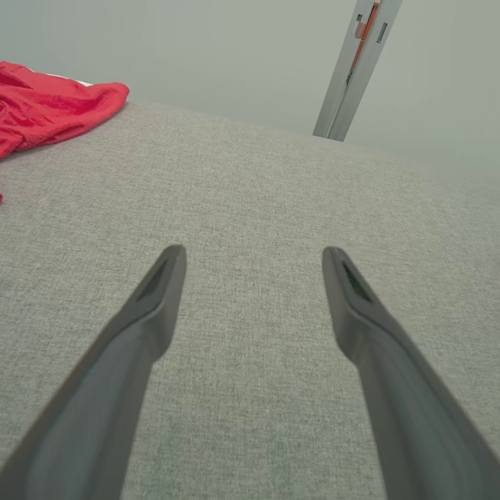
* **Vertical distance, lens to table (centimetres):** 17.4
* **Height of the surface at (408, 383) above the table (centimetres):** 11.7
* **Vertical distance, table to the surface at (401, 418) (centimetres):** 11.6
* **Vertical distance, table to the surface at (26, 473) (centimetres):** 10.9
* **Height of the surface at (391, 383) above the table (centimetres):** 11.5
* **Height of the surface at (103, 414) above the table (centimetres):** 10.5
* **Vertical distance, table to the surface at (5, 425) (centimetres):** 0.0
